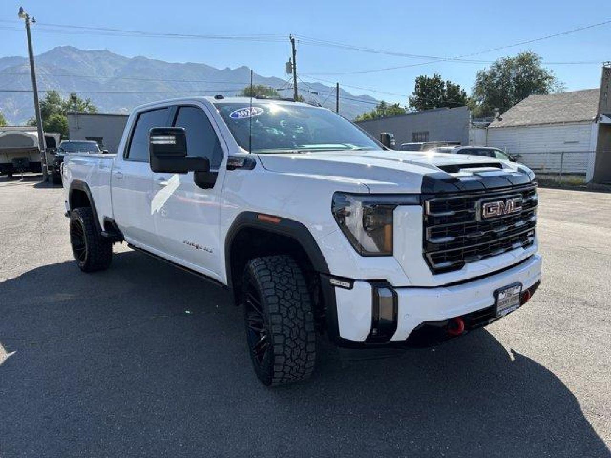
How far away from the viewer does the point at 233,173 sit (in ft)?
10.8

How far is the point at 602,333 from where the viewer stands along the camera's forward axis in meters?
3.81

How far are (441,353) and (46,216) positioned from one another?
10.2 metres

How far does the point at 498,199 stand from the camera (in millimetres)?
2816

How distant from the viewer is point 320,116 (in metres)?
4.33

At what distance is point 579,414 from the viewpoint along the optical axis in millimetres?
2729

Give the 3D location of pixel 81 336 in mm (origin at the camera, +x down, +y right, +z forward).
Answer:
(907, -1888, 3936)

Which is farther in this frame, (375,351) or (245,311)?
(245,311)

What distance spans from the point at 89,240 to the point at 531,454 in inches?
201

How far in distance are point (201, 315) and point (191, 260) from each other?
70 cm

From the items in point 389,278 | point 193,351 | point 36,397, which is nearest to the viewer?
point 389,278

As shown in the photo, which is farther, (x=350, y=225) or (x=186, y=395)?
(x=186, y=395)

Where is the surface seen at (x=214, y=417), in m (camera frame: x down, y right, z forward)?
(1.12, -0.54, 2.75)

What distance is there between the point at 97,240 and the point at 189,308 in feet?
6.26

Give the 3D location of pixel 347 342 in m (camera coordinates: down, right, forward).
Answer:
(0.63, 0.23, 2.58)

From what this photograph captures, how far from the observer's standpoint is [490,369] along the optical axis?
3.28m

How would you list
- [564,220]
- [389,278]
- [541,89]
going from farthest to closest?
[541,89], [564,220], [389,278]

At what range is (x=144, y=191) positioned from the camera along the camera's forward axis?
4.43 metres

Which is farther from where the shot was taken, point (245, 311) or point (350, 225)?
point (245, 311)

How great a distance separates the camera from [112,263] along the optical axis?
639 cm

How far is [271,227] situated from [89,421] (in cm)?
156

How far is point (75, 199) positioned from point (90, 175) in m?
0.92

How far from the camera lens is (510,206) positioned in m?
2.92
